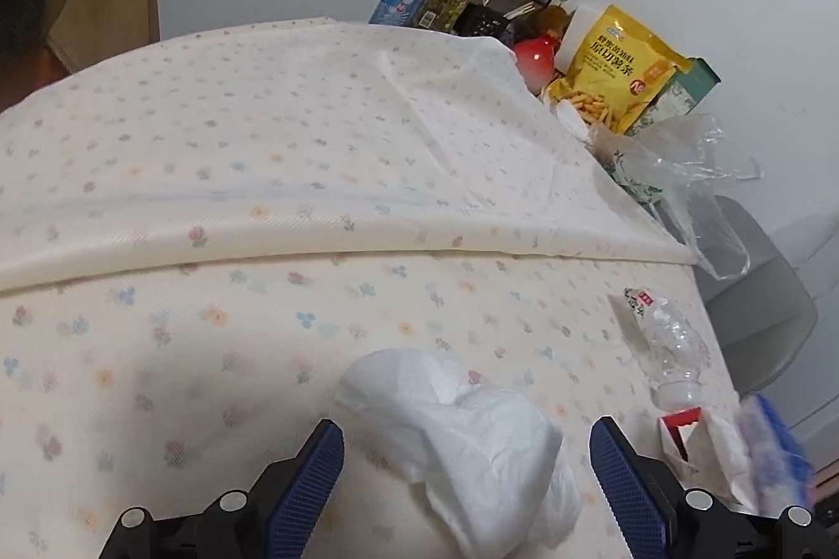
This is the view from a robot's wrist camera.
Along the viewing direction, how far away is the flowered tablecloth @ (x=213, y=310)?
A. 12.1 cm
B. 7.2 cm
A.
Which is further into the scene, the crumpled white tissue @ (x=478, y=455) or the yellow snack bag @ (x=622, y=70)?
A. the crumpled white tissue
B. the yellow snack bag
B.
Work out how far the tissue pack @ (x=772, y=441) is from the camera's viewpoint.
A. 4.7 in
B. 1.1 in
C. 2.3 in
A.
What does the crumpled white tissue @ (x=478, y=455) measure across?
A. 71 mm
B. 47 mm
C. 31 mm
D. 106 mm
B.
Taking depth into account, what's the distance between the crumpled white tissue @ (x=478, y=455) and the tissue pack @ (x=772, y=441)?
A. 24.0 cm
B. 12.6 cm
B.
